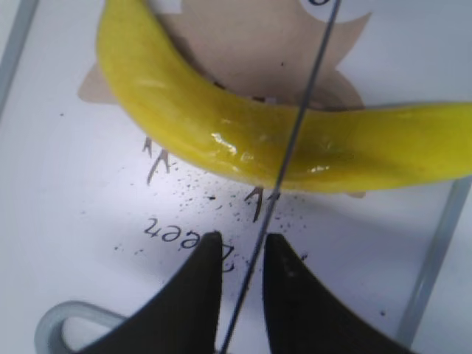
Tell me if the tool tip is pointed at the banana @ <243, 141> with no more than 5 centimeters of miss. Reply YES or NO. YES
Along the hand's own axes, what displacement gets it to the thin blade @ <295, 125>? right 19 millimeters, then up 39 millimeters, then forward 33 millimeters
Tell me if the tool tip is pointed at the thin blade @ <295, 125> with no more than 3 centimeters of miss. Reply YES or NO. NO
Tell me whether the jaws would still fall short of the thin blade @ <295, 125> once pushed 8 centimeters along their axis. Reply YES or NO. NO
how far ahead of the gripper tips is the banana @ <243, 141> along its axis 29 millimeters
